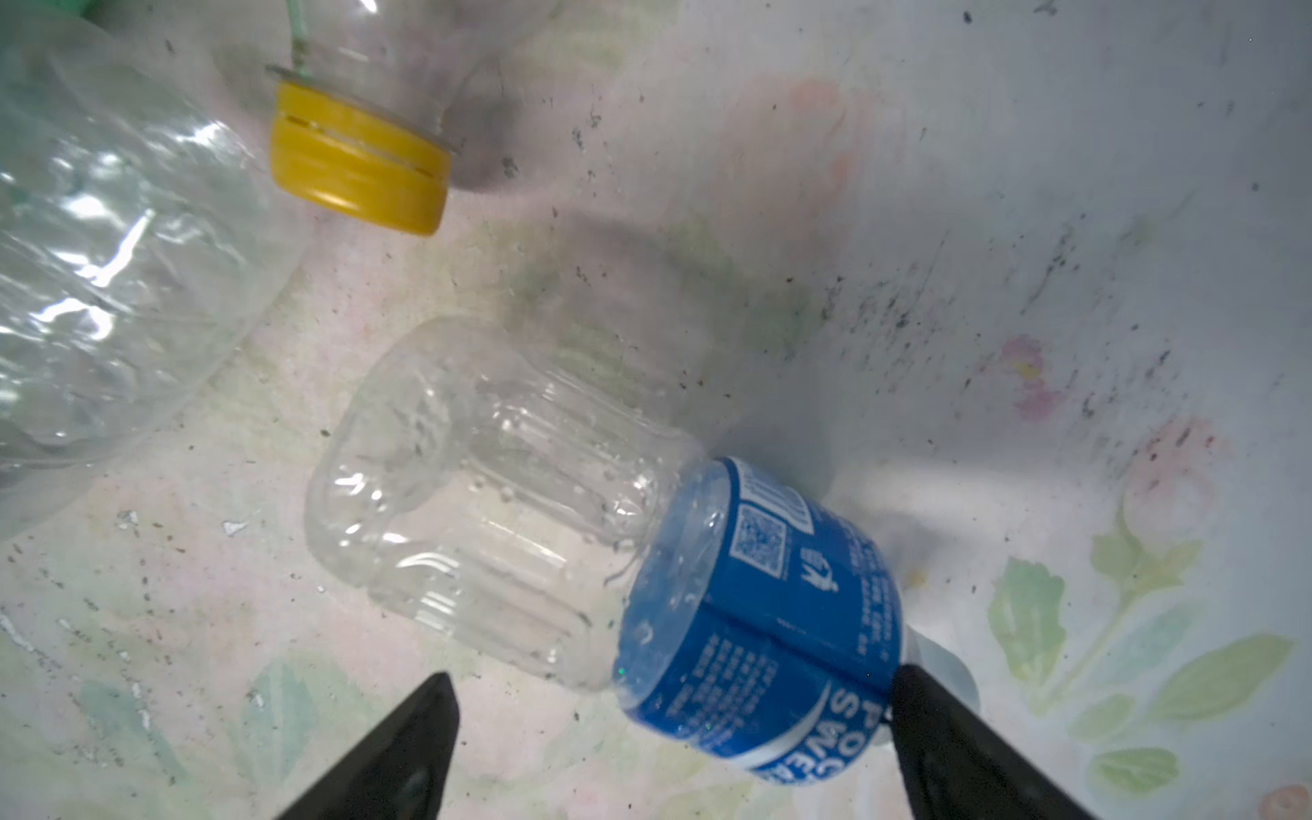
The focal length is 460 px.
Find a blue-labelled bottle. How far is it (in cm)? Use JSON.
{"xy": [526, 516], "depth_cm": 14.7}
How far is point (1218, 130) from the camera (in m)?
0.128
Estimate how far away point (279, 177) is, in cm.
8.9
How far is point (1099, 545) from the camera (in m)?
0.159
